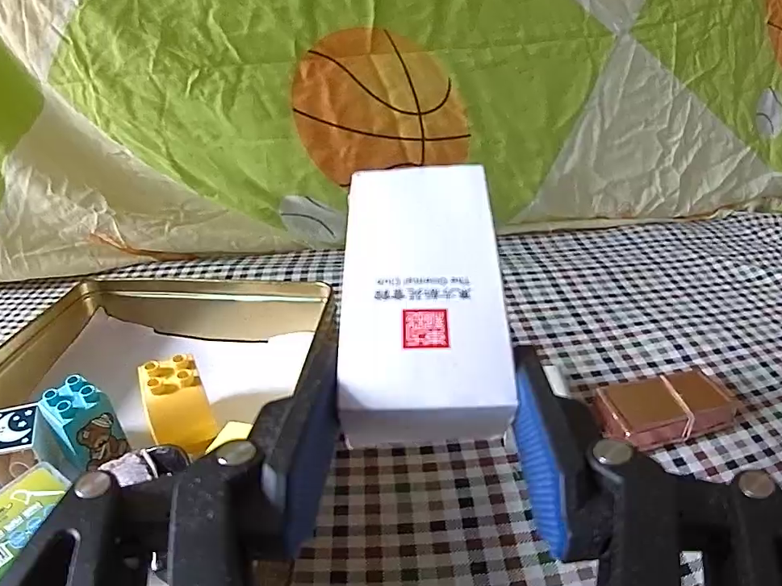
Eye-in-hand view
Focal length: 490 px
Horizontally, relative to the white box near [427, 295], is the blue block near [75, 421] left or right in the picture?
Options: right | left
left
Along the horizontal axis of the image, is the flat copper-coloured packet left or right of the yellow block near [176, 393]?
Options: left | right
right
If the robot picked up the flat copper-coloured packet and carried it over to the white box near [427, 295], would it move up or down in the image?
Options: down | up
up
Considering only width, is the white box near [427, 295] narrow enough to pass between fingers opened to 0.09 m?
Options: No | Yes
Yes
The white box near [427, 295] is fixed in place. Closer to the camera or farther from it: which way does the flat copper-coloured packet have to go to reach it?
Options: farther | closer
closer
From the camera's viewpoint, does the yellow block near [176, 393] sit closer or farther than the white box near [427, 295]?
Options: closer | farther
farther
